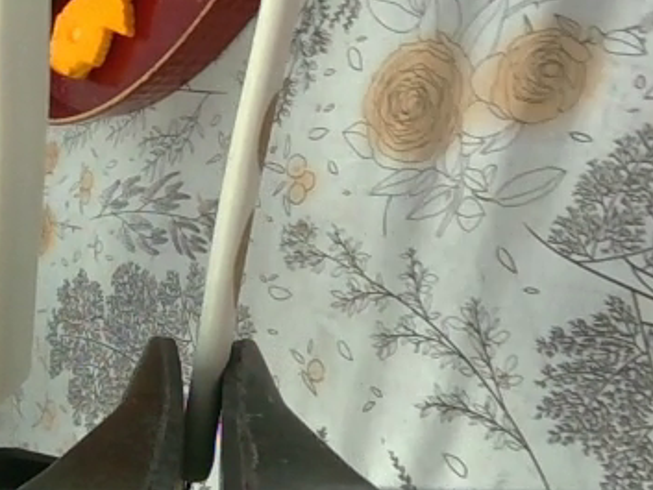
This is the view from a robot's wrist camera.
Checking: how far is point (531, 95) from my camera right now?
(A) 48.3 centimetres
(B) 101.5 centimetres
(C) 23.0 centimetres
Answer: (C) 23.0 centimetres
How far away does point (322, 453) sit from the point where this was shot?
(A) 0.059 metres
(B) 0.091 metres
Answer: (B) 0.091 metres
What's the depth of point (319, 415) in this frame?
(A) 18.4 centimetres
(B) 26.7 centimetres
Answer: (B) 26.7 centimetres
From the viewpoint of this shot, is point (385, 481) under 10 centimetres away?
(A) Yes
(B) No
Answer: (B) No
